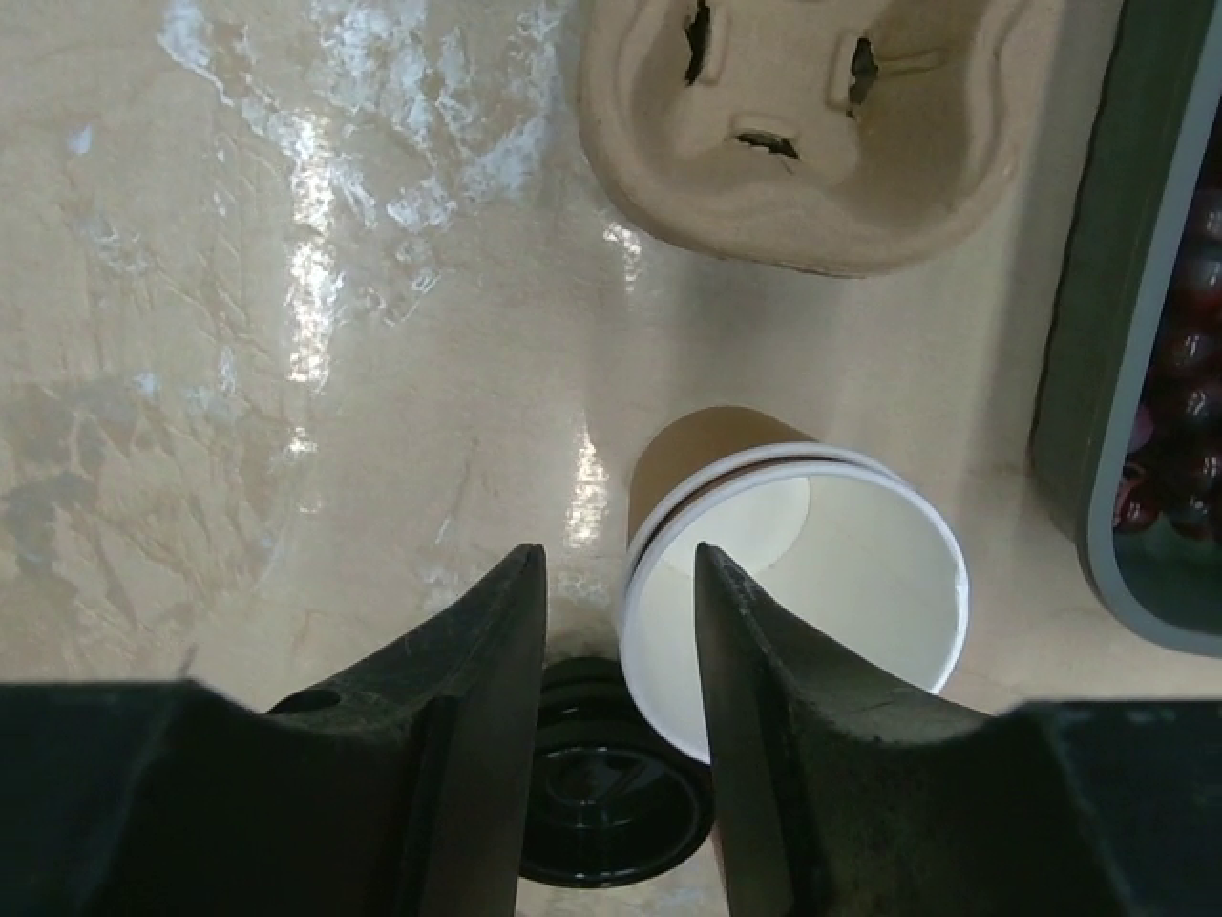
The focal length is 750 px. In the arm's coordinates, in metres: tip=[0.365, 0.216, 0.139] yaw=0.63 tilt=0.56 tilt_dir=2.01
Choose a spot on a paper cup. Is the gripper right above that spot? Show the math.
Paper cup: at (829, 530)
Where the gripper would land: (581, 403)
Gap right in the picture: about 0.083 m
Gap up in the picture: about -0.038 m
Picture right, in the arm's axes = (cos(yaw), sin(yaw)) = (cos(0.63), sin(0.63)) = (0.808, 0.589)
Picture up, in the arm's axes = (-sin(yaw), cos(yaw)) = (-0.589, 0.808)
Move = gap right * picture right + gap up * picture up = 0.083 * (0.808, 0.589) + (-0.038) * (-0.589, 0.808) = (0.089, 0.018) m
New position = tip + move = (0.365, 0.216) + (0.089, 0.018) = (0.454, 0.234) m
Length of the move = sqrt(0.089^2 + 0.018^2) = 0.091 m
Lined up (within 0.02 m)? 0.091 >= 0.02, so no
